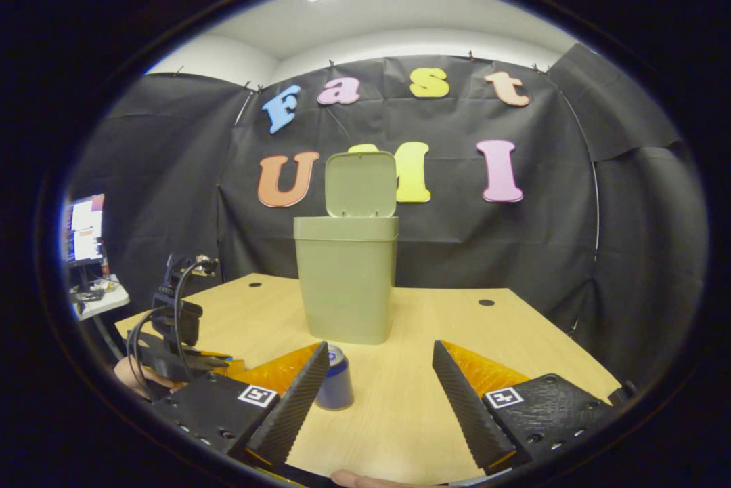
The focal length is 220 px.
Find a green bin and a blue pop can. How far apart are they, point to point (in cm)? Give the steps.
Green bin: pixel (347, 239), depth ≈ 38.1 cm
Blue pop can: pixel (336, 398), depth ≈ 22.2 cm
Gap in the image plane ≈ 25.2 cm
Depth gap = 38.1 − 22.2 = 15.9 cm
Total distance = √(gap in the image plane² + depth gap²) = √(25.2² + 15.9²) = 29.8 cm
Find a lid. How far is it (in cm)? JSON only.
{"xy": [359, 171], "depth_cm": 53.8}
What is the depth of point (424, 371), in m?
0.334
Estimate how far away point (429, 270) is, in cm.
85.3
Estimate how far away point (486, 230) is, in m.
0.769
